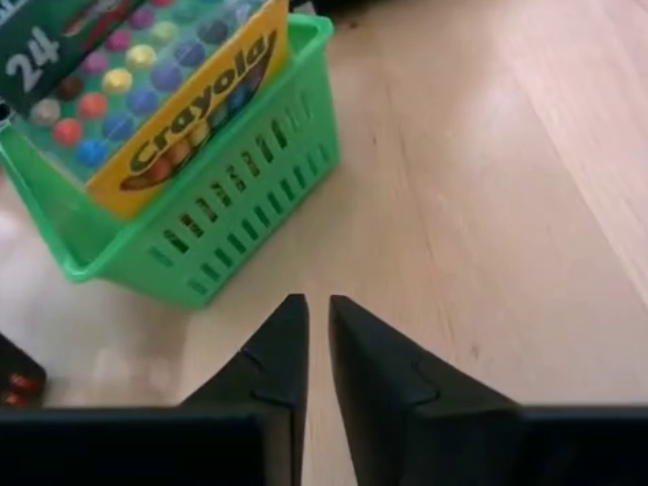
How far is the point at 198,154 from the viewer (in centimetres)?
13.2

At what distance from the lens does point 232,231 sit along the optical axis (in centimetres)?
15.8

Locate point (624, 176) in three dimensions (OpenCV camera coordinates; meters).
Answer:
(0.088, -0.019, 0.138)

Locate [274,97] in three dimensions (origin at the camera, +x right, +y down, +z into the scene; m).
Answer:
(-0.016, -0.046, 0.140)

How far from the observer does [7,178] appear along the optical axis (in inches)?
12.25

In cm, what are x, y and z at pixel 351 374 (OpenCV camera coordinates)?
(0.5, 2.6, 8.8)

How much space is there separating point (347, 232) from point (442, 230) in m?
0.033

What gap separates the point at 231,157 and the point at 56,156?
5.0 cm

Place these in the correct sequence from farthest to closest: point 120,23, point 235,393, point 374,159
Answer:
point 374,159, point 120,23, point 235,393

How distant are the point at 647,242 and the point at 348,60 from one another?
152 millimetres

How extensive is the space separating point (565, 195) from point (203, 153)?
0.111 metres

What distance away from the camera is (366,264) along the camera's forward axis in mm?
154

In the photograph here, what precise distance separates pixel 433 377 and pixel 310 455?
0.073 metres

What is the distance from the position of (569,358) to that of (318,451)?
7.0 centimetres

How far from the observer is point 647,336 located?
11.4 centimetres

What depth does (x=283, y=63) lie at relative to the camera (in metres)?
0.139

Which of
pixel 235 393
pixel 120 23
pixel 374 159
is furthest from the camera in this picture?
pixel 374 159

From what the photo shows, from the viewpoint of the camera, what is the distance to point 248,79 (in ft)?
0.432

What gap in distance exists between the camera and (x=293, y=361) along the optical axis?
2.77 inches

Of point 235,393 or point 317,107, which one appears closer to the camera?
point 235,393

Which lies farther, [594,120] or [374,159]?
[374,159]

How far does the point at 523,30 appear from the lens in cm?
18.9
